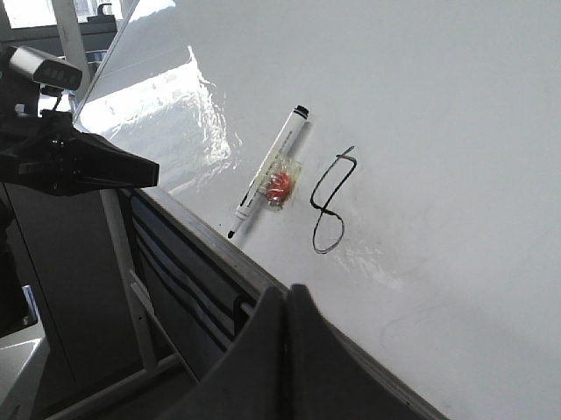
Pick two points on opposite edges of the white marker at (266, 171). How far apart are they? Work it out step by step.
True size ≈ 14.6 cm
Endpoints: (228, 237), (304, 107)
Size in the image = sqrt((304 - 228)^2 + (237 - 107)^2) = 151 px
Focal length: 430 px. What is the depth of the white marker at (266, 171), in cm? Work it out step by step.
Distance from the camera = focal length * true size / size in the image = 430 * 14.6 / 151 = 41.6 cm
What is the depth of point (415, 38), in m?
0.351
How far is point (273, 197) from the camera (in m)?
0.398
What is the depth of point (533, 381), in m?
0.226
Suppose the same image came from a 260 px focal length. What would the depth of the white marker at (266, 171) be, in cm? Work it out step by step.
Distance from the camera = focal length * true size / size in the image = 260 * 14.6 / 151 = 25.1 cm
